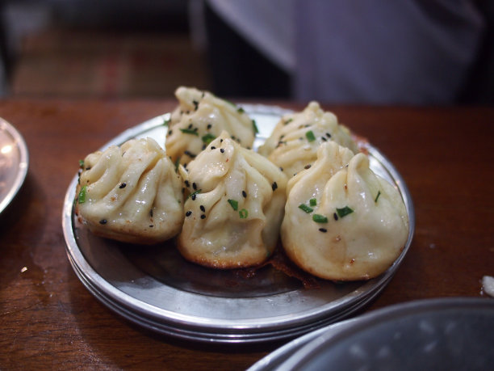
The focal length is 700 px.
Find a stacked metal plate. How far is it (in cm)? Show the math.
Pixel: (210, 289)
Opposite edges: (72, 265), (387, 282)
Span in pixels = sqrt((387 - 72)^2 + (282 - 265)^2) = 315 px
Actual span: about 15.1 cm
Depth = focal length * actual span / span in pixels = 700 * 15.1 / 315 = 33.6 cm
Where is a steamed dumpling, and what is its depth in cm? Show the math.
Pixel: (342, 218)
Opposite edges: (318, 150), (368, 278)
Span in pixels = sqrt((368 - 318)^2 + (278 - 150)^2) = 137 px
Actual span: about 6.6 cm
Depth = focal length * actual span / span in pixels = 700 * 6.6 / 137 = 33.7 cm
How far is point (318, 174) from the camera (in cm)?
34.8
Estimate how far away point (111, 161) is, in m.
0.350
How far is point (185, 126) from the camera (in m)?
0.401
